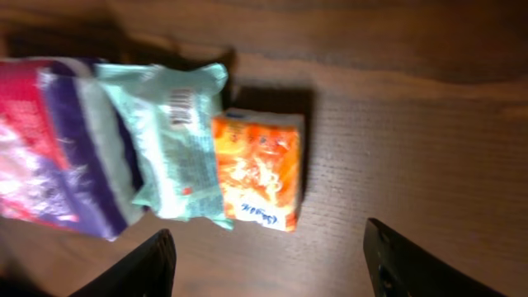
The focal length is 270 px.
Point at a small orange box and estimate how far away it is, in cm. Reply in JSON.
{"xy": [257, 168], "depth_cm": 15.2}
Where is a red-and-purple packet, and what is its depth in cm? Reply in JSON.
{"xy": [49, 148], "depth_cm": 16.5}
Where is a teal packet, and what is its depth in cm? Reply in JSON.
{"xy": [177, 140], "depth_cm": 16.4}
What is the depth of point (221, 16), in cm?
15.0
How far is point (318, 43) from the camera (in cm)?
13.9
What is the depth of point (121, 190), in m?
0.201
